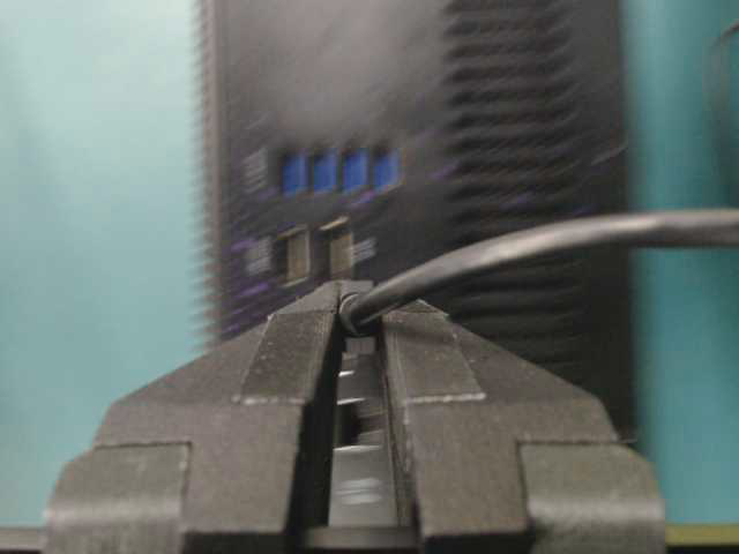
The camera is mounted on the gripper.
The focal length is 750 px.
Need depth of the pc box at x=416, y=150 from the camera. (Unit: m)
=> 0.204 m.
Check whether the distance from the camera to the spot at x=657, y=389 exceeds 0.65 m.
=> no
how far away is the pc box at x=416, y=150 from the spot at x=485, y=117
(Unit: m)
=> My estimate is 0.021 m.
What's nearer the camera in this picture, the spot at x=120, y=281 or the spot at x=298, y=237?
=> It looks like the spot at x=298, y=237 is nearer.
